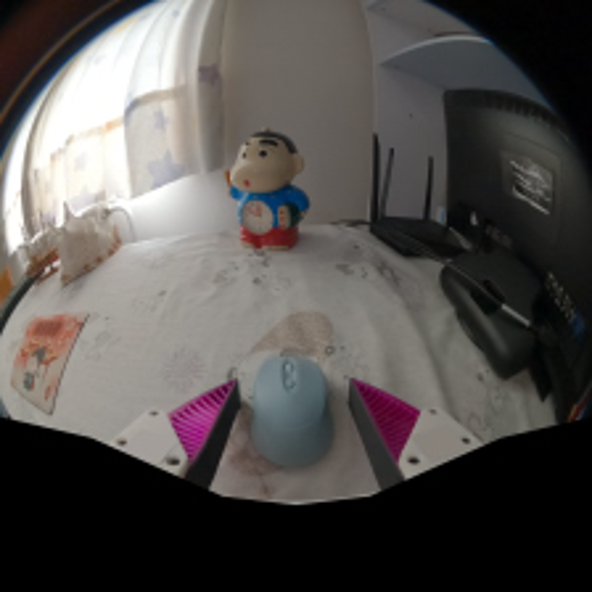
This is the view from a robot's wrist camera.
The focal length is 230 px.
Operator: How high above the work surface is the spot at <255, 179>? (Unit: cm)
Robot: About 13.3 centimeters.
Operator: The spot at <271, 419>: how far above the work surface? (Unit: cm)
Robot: About 2.9 centimeters.
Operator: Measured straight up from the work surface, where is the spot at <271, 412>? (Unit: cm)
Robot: About 3.0 centimeters.
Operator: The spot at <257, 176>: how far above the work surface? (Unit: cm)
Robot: About 13.7 centimeters.
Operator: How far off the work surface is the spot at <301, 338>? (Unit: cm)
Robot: About 0.0 centimeters.
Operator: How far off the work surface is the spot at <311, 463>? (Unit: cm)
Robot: About 0.0 centimeters.
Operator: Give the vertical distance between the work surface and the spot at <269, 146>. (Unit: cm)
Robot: About 18.5 centimeters.
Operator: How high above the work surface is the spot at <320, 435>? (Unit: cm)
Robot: About 1.6 centimeters.
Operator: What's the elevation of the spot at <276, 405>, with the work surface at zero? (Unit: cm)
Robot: About 3.2 centimeters.
